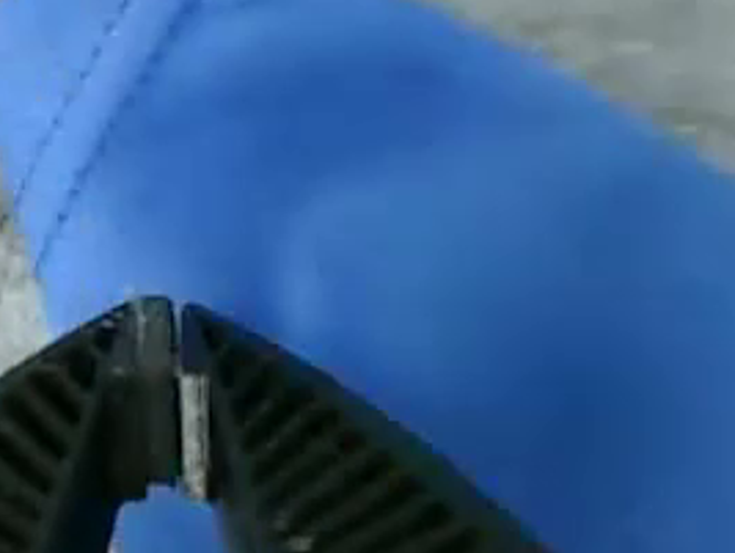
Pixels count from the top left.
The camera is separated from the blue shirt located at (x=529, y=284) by 15.9 centimetres.
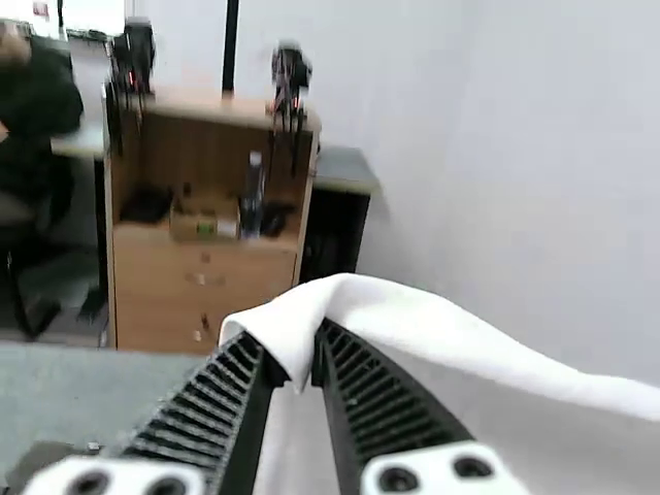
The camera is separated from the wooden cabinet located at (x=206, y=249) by 127.7 centimetres.
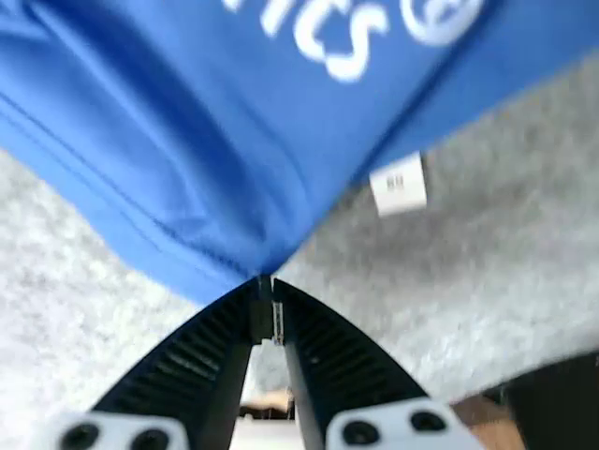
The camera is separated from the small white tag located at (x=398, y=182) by 13.7 centimetres.
